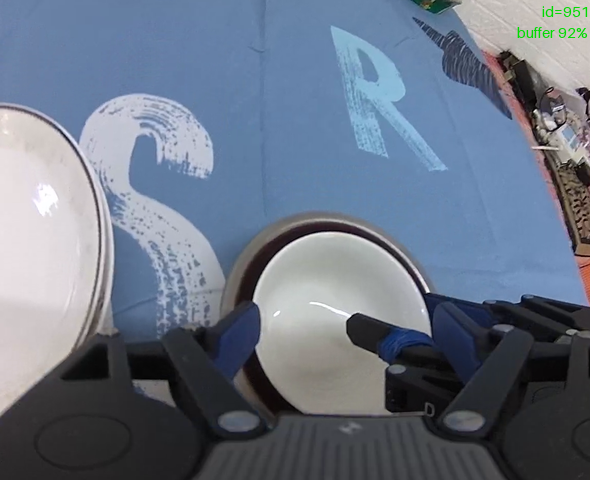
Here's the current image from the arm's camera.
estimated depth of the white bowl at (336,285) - 240 mm.
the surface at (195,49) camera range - 321 mm.
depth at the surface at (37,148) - 184 mm.
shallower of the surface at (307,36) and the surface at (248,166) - The surface at (248,166).
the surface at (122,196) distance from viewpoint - 238 mm.
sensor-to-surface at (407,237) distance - 324 mm.
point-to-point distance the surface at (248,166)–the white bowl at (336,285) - 116 mm.
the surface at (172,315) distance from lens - 221 mm.
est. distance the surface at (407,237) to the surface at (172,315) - 206 mm.
